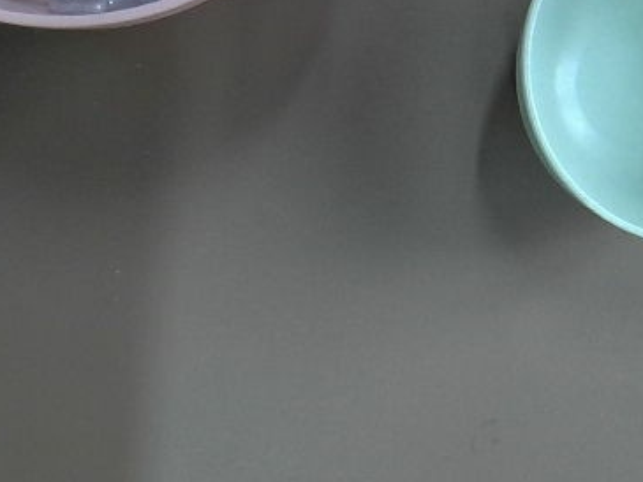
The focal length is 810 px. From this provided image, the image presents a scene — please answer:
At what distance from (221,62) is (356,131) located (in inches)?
2.55

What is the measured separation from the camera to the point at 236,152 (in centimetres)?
34.6

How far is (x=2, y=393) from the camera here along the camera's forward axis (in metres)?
0.343

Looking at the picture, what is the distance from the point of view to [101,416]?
0.347 meters

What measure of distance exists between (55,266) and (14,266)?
0.67 inches

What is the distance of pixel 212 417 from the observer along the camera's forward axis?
35.1 cm

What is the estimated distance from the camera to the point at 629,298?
0.363 m

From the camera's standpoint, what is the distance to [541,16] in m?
0.308

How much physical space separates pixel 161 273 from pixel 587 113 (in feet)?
0.639

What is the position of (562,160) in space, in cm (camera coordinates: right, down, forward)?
(9.4, -3.1, 32.1)

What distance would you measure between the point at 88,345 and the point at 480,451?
6.91 inches

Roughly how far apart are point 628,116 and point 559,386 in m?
0.120

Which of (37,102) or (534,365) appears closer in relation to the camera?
(37,102)

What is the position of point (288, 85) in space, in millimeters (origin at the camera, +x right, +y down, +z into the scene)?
(-14, -67, 346)

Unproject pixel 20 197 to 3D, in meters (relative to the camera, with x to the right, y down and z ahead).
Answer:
(-0.127, -0.018, 0.340)

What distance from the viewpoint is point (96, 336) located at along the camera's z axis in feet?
1.132

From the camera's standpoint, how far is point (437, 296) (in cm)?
35.6

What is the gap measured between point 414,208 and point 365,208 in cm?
2.1

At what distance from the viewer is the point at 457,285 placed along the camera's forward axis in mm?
356
